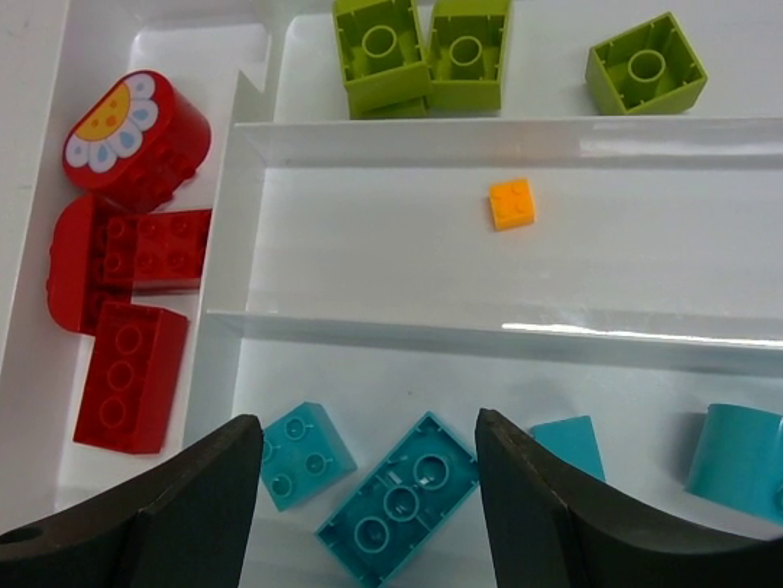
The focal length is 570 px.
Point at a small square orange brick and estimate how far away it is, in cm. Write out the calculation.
Location: (511, 199)
Edge pixels: (507, 183), (516, 225)
Apparent size = sqrt((516 - 507)^2 + (225 - 183)^2) = 43 px
Physical size: about 1.8 cm
Depth = focal length * physical size / apparent size = 570 * 1.8 / 43 = 23.9 cm
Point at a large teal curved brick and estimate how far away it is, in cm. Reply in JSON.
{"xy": [766, 464], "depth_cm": 17.0}
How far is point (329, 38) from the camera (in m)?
0.27
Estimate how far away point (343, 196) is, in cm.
25.6
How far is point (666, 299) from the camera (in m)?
0.22
